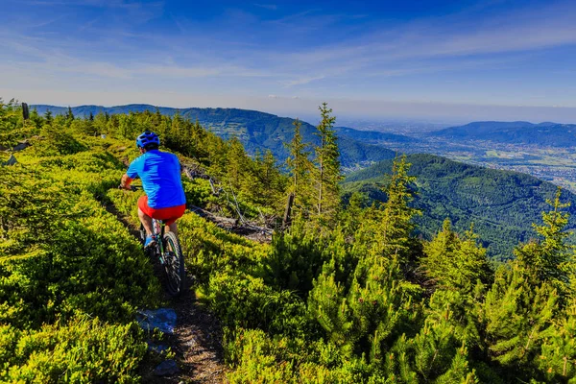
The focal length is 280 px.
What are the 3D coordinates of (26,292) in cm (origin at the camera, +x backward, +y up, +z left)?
(-487, -174, 453)

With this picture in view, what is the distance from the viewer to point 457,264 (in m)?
20.6

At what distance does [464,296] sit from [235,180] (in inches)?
1130

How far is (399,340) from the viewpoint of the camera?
4461 mm

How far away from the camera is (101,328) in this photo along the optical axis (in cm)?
435

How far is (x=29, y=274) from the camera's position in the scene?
5.27 m

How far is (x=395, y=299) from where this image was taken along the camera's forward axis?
5.28m

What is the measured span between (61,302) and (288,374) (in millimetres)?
4061

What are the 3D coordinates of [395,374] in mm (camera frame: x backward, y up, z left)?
(-4379, -2846, -1666)

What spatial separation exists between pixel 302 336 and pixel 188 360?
2.04m

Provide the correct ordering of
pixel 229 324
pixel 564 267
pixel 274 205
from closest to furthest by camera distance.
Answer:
pixel 229 324 < pixel 564 267 < pixel 274 205

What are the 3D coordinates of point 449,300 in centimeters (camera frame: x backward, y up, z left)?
(-809, -313, -465)

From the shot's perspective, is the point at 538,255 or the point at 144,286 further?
the point at 538,255

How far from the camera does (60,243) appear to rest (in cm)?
636

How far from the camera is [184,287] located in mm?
6180

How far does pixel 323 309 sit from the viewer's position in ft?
17.2

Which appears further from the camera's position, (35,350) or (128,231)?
(128,231)

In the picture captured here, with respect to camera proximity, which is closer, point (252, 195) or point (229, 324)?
point (229, 324)

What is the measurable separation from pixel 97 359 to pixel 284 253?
4196 mm

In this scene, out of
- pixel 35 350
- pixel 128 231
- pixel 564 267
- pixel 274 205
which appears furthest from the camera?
pixel 274 205

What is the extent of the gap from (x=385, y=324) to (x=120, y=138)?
56116mm

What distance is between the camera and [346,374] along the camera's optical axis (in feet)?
14.4

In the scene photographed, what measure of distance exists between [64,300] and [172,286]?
195 centimetres
